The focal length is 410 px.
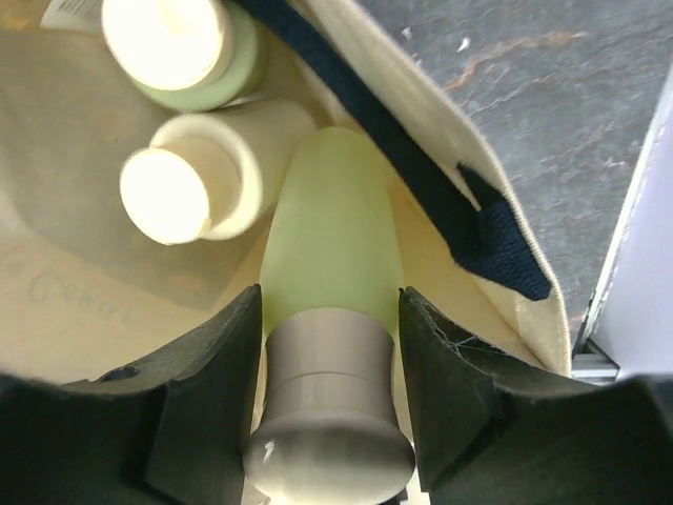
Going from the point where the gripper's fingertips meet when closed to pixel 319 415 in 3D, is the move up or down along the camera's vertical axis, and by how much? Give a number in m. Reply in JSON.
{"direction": "down", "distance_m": 0.020}

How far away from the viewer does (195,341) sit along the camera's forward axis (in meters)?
0.095

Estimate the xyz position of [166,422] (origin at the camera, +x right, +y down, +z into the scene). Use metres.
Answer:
(-0.027, 0.027, 0.065)

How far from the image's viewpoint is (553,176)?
0.372 meters

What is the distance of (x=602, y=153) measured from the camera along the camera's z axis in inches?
14.50

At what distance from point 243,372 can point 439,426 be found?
0.180 feet

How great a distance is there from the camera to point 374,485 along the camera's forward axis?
0.311ft

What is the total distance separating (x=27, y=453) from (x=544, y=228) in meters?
0.423

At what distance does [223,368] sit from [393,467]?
45 mm

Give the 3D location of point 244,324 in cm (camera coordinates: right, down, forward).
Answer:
(-2.6, 2.0, 11.6)

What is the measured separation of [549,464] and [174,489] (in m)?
0.062

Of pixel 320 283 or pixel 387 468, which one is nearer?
pixel 387 468

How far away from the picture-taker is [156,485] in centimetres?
6.7

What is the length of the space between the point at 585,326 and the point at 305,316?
0.462 m

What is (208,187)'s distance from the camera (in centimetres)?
17.6

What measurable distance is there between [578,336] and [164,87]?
480 millimetres

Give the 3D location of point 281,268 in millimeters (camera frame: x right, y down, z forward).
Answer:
(-19, 5, 140)

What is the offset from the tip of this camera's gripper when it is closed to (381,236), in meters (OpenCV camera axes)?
(0.019, -0.024, 0.007)

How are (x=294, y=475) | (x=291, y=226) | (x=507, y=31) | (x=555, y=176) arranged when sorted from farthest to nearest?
(x=555, y=176)
(x=507, y=31)
(x=291, y=226)
(x=294, y=475)

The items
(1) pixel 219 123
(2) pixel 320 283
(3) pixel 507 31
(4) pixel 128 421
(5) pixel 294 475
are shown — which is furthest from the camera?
(3) pixel 507 31

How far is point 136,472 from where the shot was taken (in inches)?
2.40

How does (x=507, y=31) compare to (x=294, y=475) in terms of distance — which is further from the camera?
(x=507, y=31)

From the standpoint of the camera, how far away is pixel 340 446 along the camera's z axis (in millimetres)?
91

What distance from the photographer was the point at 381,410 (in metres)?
0.099

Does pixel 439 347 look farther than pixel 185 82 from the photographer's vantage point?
No

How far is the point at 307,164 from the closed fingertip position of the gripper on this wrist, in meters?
0.077

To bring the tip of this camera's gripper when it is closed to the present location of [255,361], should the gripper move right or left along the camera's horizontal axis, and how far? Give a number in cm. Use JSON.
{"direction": "left", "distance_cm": 2.4}
